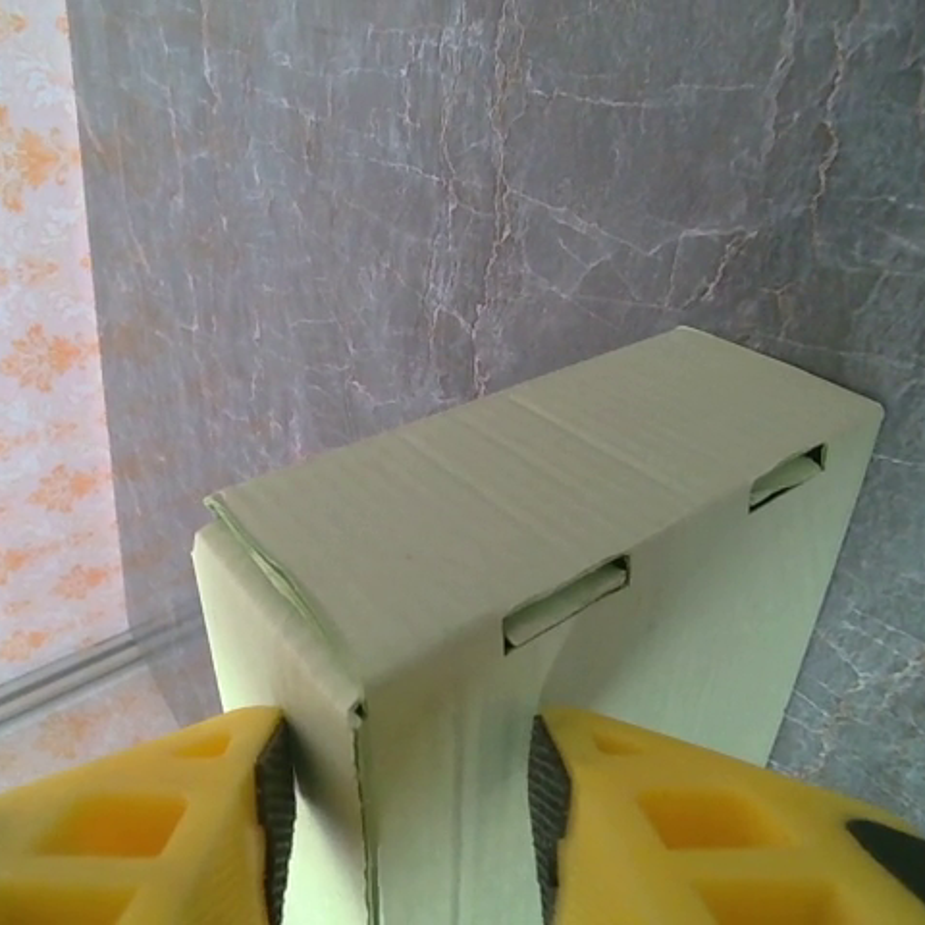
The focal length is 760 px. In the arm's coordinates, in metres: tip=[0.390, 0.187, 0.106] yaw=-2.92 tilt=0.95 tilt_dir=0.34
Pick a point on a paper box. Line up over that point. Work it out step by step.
Paper box: at (559, 521)
Going straight down, the gripper lands at: (413, 739)
Error right in the picture: about -0.002 m
Error up in the picture: about 0.024 m
Picture right, in the arm's axes = (cos(yaw), sin(yaw)) = (cos(-2.92), sin(-2.92)) = (-0.976, -0.220)
Picture up, in the arm's axes = (-sin(yaw), cos(yaw)) = (0.220, -0.976)
Move = error right * picture right + error up * picture up = -0.002 * (-0.976, -0.220) + 0.024 * (0.220, -0.976) = (0.007, -0.023) m
New position = tip + move = (0.390, 0.187) + (0.007, -0.023) = (0.397, 0.164) m
Distance to move = sqrt(0.007^2 + (-0.023)^2) = 0.024 m
Lined up before moving (within 0.02 m)? 0.024 >= 0.02, so no
